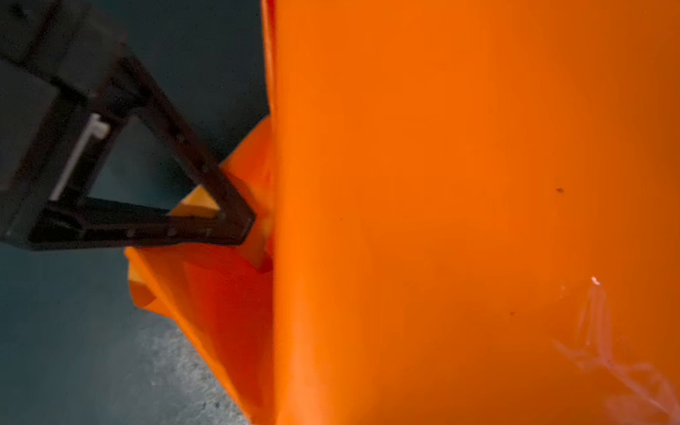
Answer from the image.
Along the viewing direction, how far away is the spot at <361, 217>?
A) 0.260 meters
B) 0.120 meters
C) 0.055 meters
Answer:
B) 0.120 meters
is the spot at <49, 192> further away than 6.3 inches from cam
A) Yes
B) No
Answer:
B) No
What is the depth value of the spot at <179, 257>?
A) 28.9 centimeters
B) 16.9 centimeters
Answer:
B) 16.9 centimeters
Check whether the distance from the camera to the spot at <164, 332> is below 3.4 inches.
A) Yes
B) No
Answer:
B) No
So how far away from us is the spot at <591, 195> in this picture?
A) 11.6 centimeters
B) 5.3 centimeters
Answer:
A) 11.6 centimeters
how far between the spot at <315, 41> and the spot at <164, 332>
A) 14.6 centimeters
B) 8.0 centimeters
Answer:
A) 14.6 centimeters
